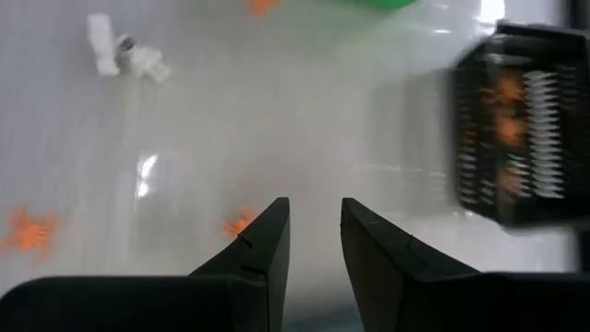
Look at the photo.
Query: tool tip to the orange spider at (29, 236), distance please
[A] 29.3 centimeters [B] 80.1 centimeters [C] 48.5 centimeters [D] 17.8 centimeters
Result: D
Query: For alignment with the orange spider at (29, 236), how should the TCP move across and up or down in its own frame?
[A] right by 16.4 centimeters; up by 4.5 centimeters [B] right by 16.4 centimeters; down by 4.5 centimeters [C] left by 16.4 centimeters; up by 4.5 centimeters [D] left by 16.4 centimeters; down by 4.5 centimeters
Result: D
